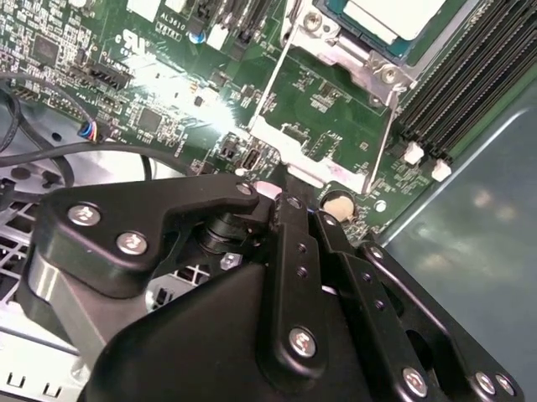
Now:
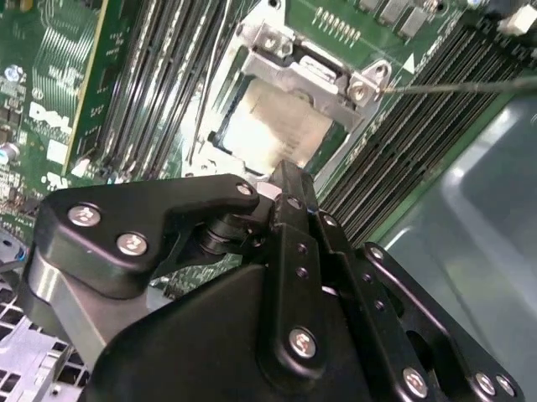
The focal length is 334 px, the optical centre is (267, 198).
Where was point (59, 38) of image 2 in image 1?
out of view
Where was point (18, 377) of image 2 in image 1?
hidden
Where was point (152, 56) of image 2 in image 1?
out of view
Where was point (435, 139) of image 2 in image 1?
out of view
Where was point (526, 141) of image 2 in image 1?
out of view
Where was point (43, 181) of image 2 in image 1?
[117, 41]
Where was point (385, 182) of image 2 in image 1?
[505, 53]
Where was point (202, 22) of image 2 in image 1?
out of view
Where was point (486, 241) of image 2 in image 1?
out of view
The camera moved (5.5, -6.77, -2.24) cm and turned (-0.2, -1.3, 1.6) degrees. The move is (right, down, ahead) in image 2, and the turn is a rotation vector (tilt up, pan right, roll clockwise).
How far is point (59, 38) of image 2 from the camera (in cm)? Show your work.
Match in image 1: out of view, so can't triangulate
Depth ≈ 14.8 cm
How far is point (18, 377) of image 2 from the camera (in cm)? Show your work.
Match in image 1: hidden, so can't triangulate
Depth ≈ 21.1 cm
